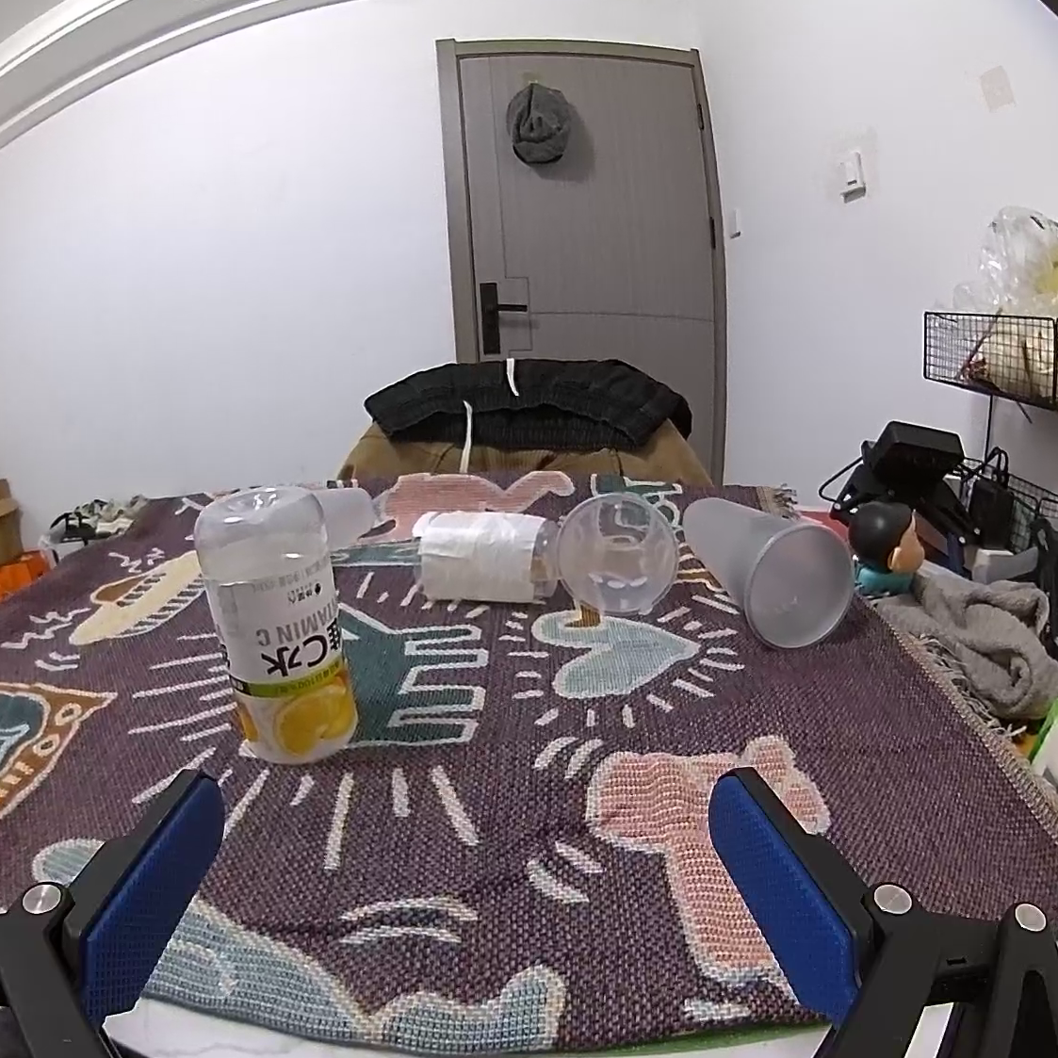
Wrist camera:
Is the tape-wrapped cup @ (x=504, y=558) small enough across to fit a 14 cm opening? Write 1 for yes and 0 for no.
1

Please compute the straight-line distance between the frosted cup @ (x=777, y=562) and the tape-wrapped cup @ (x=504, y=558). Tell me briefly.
Just about 18.8 cm.

